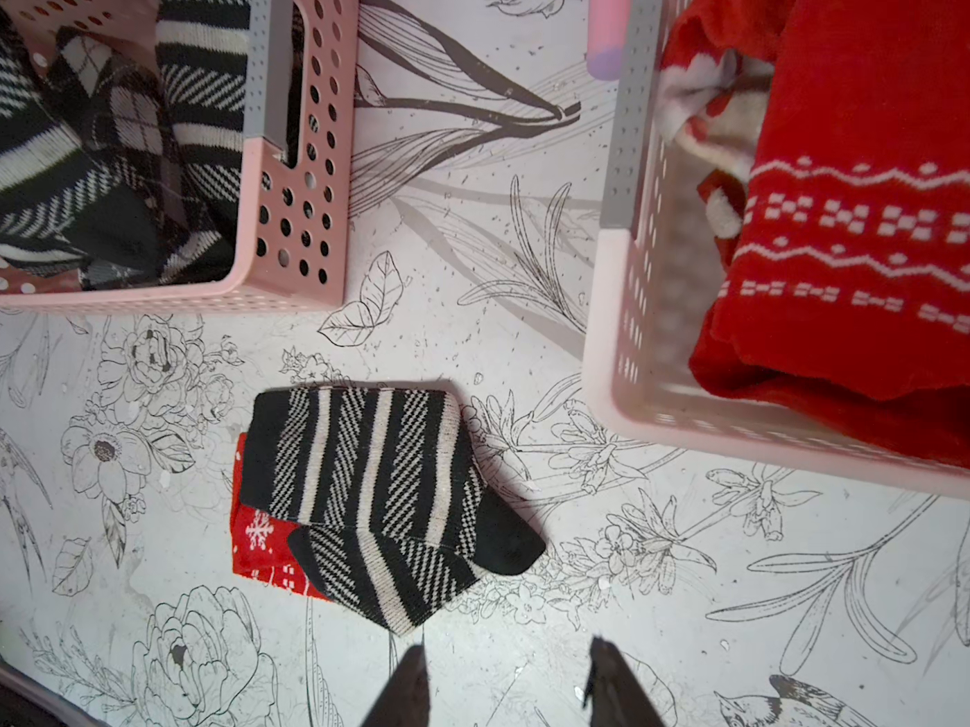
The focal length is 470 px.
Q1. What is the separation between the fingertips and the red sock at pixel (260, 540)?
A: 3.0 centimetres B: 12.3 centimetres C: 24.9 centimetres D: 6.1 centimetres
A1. C

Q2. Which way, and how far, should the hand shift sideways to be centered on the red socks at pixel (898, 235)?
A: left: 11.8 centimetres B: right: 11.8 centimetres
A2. B

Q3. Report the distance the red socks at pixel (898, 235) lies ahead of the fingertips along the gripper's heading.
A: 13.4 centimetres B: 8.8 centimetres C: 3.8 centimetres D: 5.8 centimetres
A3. B

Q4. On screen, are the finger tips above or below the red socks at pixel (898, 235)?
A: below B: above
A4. A

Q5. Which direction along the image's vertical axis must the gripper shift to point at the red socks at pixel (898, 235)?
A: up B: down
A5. A

